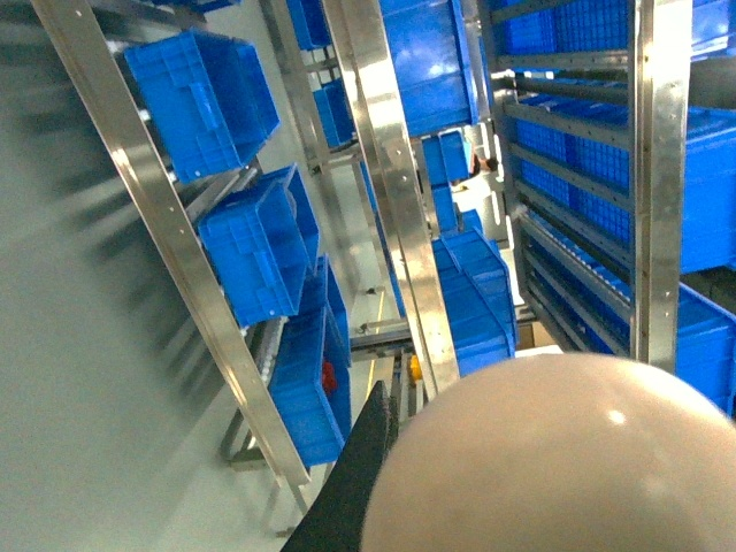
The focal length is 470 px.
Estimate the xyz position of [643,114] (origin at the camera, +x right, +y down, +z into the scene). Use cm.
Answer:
(50.9, -33.9, 89.2)

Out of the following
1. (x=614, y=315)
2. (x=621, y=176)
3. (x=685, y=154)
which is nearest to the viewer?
(x=685, y=154)

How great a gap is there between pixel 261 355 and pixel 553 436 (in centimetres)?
140.4

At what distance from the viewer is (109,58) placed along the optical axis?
91.3 cm

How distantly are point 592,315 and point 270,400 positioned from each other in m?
1.011

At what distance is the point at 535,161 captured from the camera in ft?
5.201

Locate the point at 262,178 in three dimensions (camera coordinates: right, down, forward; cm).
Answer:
(-42.9, -40.8, 170.9)

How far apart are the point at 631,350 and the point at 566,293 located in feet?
1.486

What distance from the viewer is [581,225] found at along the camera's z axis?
1.368 m

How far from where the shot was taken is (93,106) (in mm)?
956

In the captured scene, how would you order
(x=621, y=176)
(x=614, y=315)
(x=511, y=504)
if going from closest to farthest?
(x=511, y=504)
(x=621, y=176)
(x=614, y=315)

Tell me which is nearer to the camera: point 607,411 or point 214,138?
point 607,411

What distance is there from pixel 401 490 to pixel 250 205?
3.921 feet

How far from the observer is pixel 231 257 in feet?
3.920

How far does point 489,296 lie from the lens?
1.559 meters

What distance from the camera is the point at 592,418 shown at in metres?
0.070

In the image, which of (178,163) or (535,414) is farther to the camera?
(178,163)

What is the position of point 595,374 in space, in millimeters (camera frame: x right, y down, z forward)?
(36, 14, 77)

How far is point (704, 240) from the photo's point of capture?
3.438ft

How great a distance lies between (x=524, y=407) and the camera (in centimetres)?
7.5

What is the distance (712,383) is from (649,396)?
146.4cm

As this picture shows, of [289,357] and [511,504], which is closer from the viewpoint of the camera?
[511,504]

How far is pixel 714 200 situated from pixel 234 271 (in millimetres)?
1136
